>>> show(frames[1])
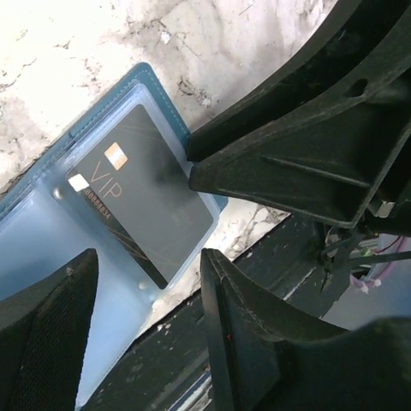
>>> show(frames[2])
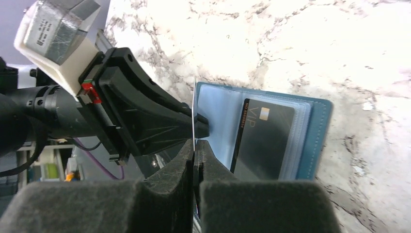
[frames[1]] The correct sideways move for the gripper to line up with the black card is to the left.
